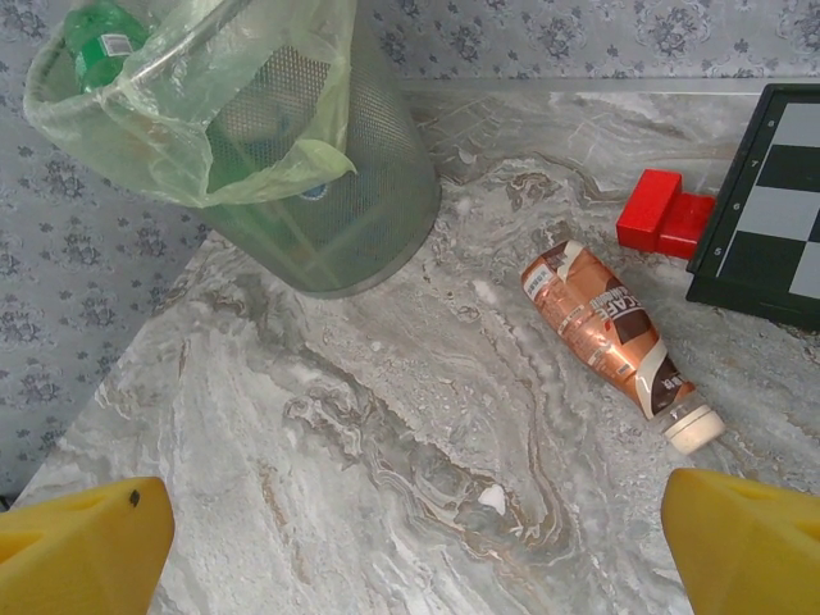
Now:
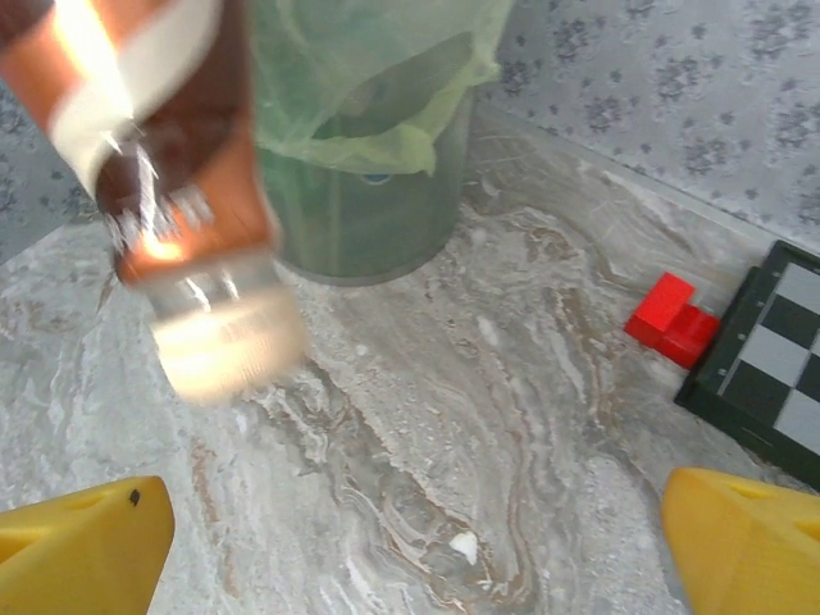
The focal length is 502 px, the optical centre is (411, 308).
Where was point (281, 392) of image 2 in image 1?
[317, 403]
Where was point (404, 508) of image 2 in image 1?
[433, 476]
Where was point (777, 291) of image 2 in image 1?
[773, 142]
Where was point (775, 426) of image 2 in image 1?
[791, 290]
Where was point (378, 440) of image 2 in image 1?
[402, 421]
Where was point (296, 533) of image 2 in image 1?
[347, 520]
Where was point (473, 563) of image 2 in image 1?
[502, 513]
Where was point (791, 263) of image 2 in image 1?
[790, 104]
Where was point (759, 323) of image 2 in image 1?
[755, 184]
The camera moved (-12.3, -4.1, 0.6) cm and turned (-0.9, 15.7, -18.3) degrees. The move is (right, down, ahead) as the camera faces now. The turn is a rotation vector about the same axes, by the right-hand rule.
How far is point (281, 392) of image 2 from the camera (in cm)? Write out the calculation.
Match in image 1: (317, 403)
Lens distortion: small
Corrected for the turn = (317, 403) rotated by (0.9, -15.7, 18.3) degrees = (138, 343)
Parallax in x = 138 - 281 = -143 px
Pixels from centre = 138 - 411 = -273 px
Depth = (focal length * move right - pixels from centre * move ahead) / parallax = (502 * (-12.3) - (-273) * 0.6) / (-143) = (-6174.6 - (-163.8)) / (-143) = -6010.8 / (-143) = 42.0 cm
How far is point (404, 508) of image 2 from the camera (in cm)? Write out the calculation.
Match in image 1: (433, 476)
Lens distortion: small
Corrected for the turn = (433, 476) rotated by (0.9, -15.7, 18.3) degrees = (240, 450)
Parallax in x = 240 - 404 = -164 px
Pixels from centre = 240 - 411 = -171 px
Depth = (focal length * move right - pixels from centre * move ahead) / parallax = (502 * (-12.3) - (-171) * 0.6) / (-164) = (-6174.6 - (-102.6)) / (-164) = -6072 / (-164) = 37.0 cm
